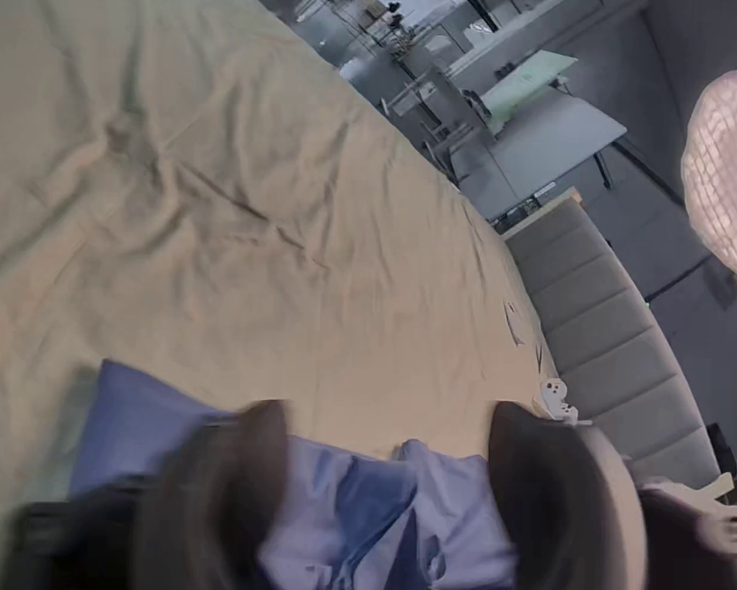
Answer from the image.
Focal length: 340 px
Depth reading at pixel <229, 176>? Roughly is fine.
Approx. 0.30m
How far from the camera would you say pixel <240, 365> is? Roughly is fine.
Approx. 0.23m
How far does pixel <643, 443> lie from the point of view of this shot? Roughly is fine.
Approx. 0.62m
Check which of pixel <458, 372> and pixel <502, 221> is farther from the camera.
Pixel <502, 221>
What depth does the camera see pixel <565, 307> at? Roughly is fine.
Approx. 0.99m
how far away is pixel <458, 372> from pixel <565, 307>
Roughly is fine.
Approx. 0.73m
